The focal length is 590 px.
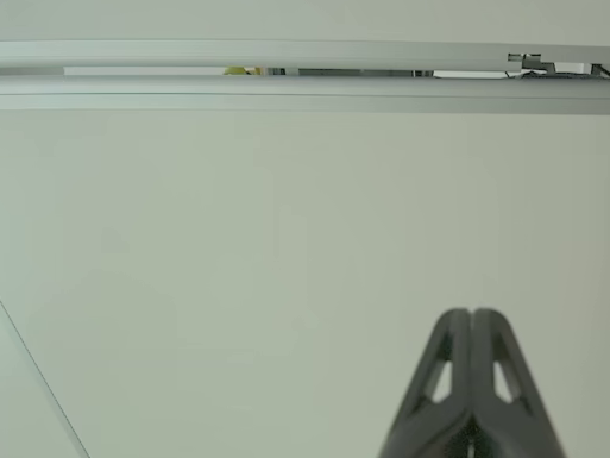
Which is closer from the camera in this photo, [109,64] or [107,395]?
[109,64]

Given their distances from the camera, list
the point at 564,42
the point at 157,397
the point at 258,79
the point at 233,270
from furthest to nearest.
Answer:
the point at 157,397 > the point at 233,270 > the point at 258,79 > the point at 564,42

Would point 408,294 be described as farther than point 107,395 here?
No

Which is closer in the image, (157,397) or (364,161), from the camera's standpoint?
(364,161)

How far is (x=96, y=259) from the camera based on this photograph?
95.9cm

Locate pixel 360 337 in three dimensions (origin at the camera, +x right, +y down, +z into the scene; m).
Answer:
(0.079, 0.160, 0.881)

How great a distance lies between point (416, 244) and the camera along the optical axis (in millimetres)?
774

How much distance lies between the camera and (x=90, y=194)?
2.961 feet

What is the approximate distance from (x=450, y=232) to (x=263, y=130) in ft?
0.85

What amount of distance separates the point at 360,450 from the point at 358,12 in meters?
0.70

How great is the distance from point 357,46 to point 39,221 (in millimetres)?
536

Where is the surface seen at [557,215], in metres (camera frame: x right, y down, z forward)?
(0.305, -0.021, 0.688)

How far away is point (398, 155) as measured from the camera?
28.45 inches

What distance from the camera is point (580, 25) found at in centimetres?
58.4

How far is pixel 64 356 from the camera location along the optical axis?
109.1 centimetres

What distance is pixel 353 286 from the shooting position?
840mm

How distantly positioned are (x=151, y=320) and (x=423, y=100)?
1.834 feet

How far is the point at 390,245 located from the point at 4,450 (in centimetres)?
94.2

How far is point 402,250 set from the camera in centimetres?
78.4

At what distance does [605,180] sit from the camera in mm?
644

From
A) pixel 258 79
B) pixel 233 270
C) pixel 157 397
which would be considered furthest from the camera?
pixel 157 397

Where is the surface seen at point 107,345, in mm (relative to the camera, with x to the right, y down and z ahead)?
(-308, 191, 1050)

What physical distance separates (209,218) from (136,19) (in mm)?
248
